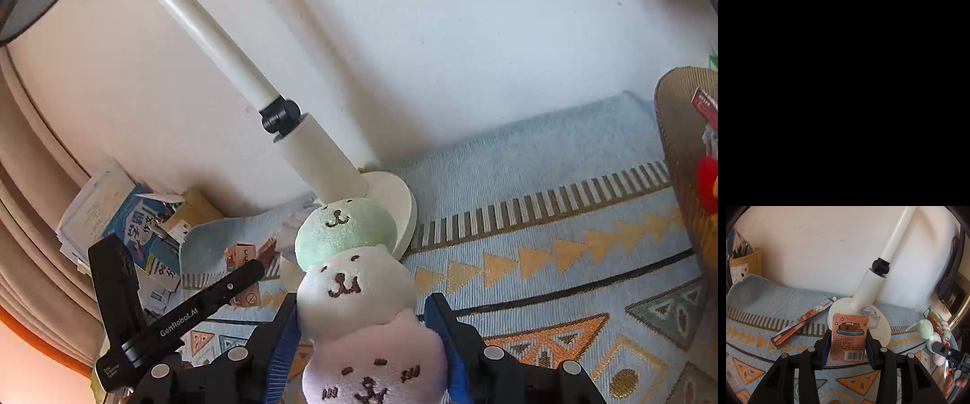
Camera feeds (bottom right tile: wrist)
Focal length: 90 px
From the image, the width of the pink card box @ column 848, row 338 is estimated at 3.9 centimeters.
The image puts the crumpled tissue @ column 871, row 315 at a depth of 16.7 centimeters.
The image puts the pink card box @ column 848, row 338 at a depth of 10.0 centimeters.
